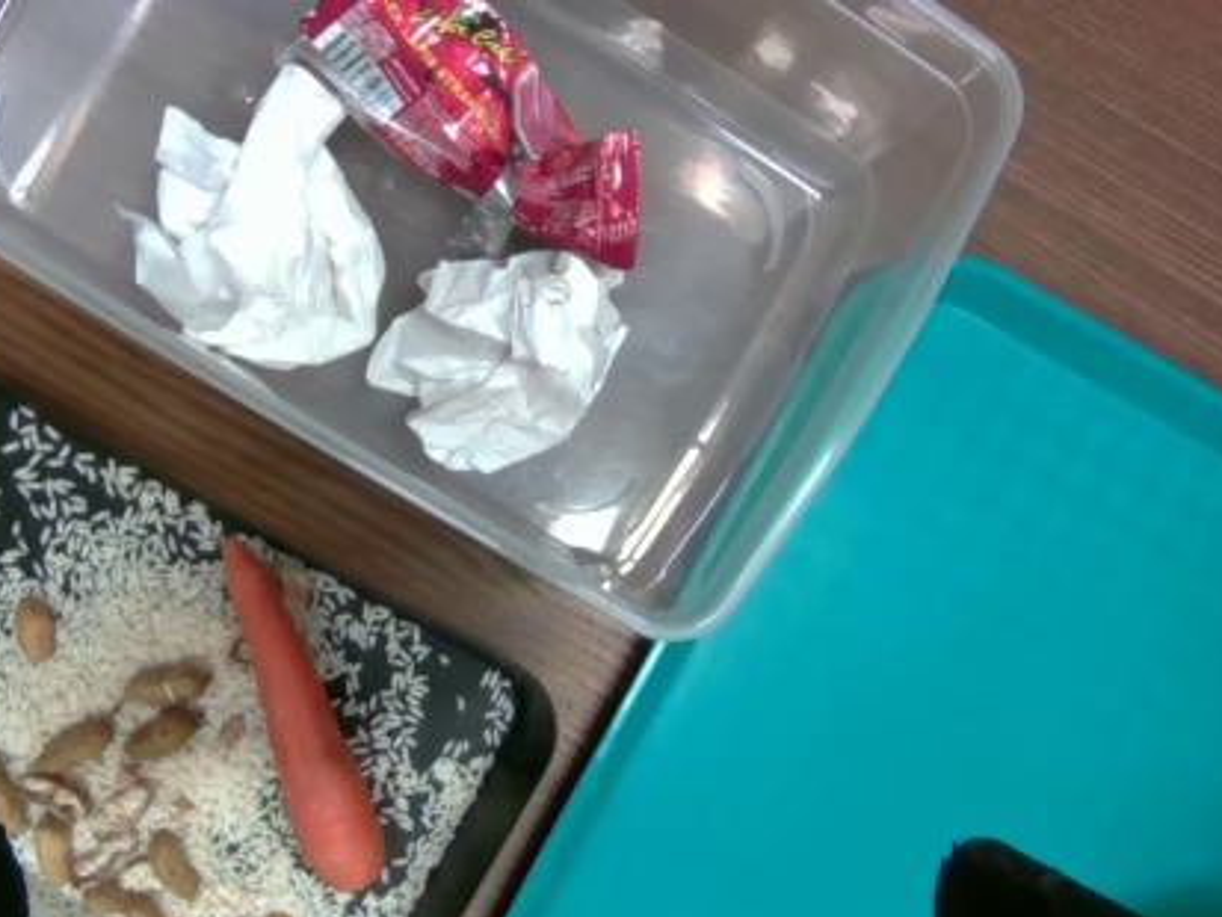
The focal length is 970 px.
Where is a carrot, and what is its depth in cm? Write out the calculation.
Location: (332, 803)
Edge pixels: (243, 545), (357, 887)
Apparent size = sqrt((357 - 243)**2 + (887 - 545)**2) = 360 px
Physical size ~ 12.5 cm
Depth = focal length * physical size / apparent size = 970 * 12.5 / 360 = 33.7 cm
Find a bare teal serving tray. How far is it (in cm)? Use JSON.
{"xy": [1066, 652], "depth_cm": 36.8}
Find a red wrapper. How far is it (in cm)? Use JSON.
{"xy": [424, 60], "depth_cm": 31.7}
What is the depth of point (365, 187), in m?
0.344
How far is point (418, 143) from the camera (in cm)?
31.2
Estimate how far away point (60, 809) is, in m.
0.348
